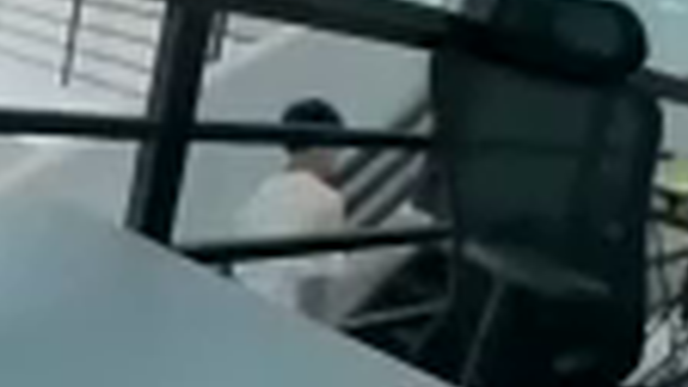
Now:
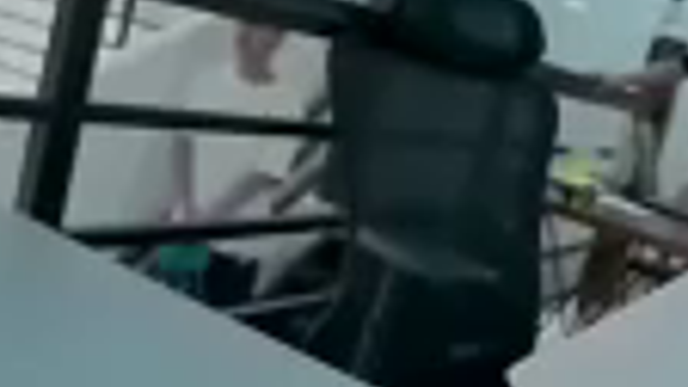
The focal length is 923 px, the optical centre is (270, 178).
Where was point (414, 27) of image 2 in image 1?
[513, 35]
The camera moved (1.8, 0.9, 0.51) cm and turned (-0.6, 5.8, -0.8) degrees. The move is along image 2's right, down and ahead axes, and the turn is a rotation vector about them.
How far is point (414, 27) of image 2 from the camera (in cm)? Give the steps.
Same point in image 1: (513, 35)
Lens distortion: small
With the camera's turn undone = (513, 35) rotated by (0.6, -5.8, 0.8) degrees = (418, 31)
Shift in x = 418 - 414 = 4 px, too small to triangulate
Estimated depth: about 165.7 cm
